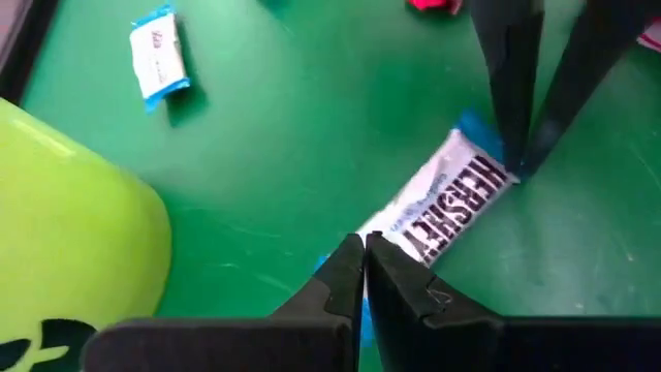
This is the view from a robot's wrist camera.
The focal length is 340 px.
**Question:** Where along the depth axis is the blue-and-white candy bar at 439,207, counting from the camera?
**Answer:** 12.9 centimeters

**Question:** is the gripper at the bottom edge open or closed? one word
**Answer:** closed

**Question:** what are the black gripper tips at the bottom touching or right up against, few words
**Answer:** white Hershey's bar with blue ends

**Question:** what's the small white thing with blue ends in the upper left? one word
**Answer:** candy

